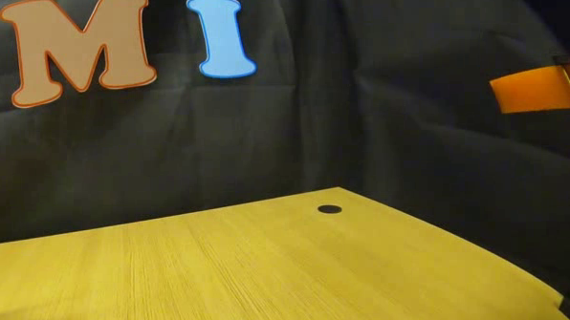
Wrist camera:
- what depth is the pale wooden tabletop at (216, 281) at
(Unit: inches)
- 14.1 inches
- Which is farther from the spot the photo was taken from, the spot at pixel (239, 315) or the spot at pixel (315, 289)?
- the spot at pixel (315, 289)
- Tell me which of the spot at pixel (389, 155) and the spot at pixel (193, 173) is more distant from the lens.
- the spot at pixel (389, 155)
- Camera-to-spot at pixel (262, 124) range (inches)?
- 29.2 inches
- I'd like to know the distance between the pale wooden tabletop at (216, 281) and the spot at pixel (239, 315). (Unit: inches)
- 3.3 inches
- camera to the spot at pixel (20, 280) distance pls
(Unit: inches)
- 11.4 inches
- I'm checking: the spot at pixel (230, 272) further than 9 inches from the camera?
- yes
